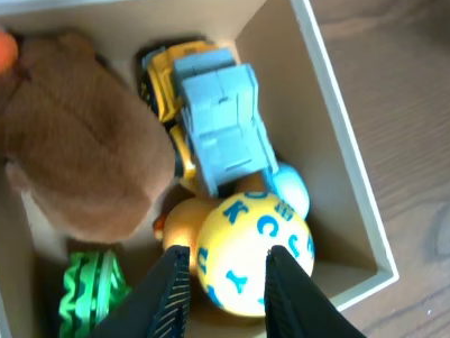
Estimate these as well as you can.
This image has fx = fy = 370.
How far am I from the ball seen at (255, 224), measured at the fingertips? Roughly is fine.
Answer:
Straight-line range from the fingertips to the ball seen at (255, 224): 8 cm.
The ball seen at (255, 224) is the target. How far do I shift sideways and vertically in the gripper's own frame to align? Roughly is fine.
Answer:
The alignment correction needed for the ball seen at (255, 224) in the end effector's frame is 2 cm right and 4 cm down.
